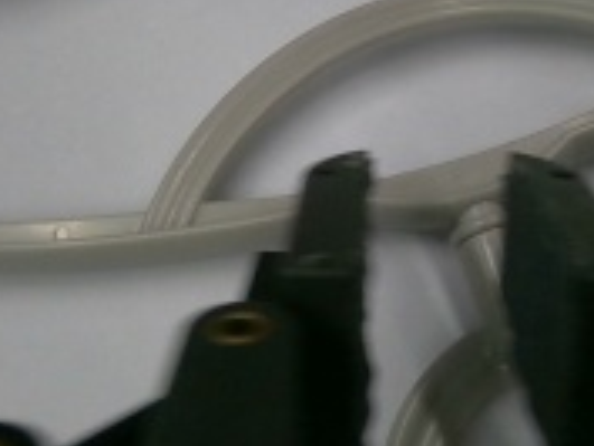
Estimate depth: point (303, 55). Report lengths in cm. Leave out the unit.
15.7
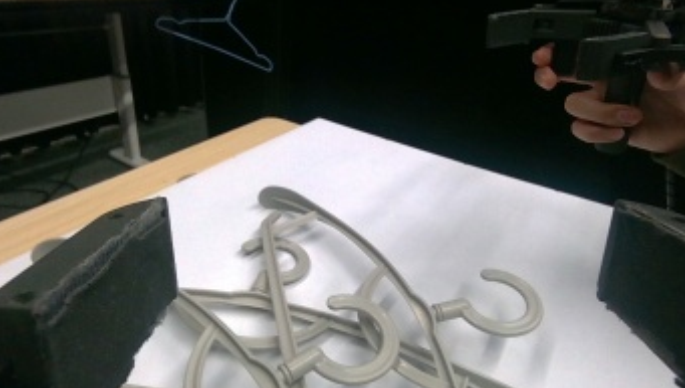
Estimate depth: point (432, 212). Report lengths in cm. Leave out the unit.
49.9
